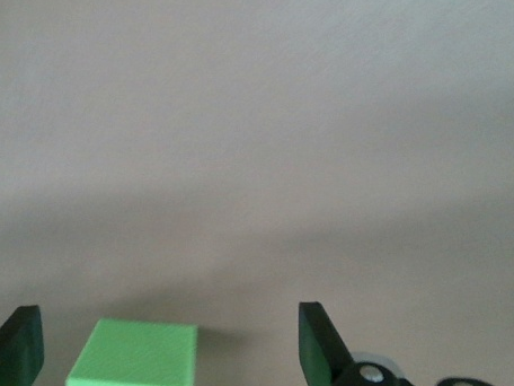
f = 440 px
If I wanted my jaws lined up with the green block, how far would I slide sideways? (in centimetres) 2.2 cm left
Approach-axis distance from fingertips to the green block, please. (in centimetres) Approx. 4.5 cm
